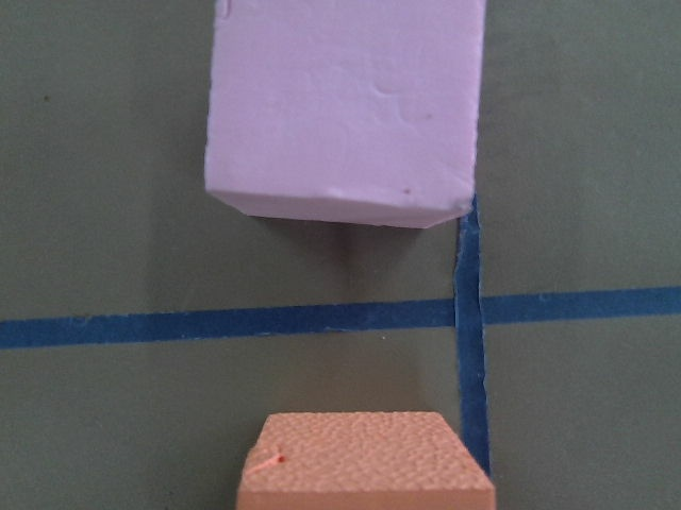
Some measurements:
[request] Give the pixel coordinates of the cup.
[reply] The camera can't see the cup from here.
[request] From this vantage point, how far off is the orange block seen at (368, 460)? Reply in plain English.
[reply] In this image, the depth of the orange block seen at (368, 460) is roughly 127 millimetres.
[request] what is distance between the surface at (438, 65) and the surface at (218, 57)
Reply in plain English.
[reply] The actual distance between the surface at (438, 65) and the surface at (218, 57) is close to 49 millimetres.
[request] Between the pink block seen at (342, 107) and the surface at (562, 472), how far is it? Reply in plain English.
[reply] The Euclidean distance from the surface at (562, 472) to the pink block seen at (342, 107) measures 146 millimetres.
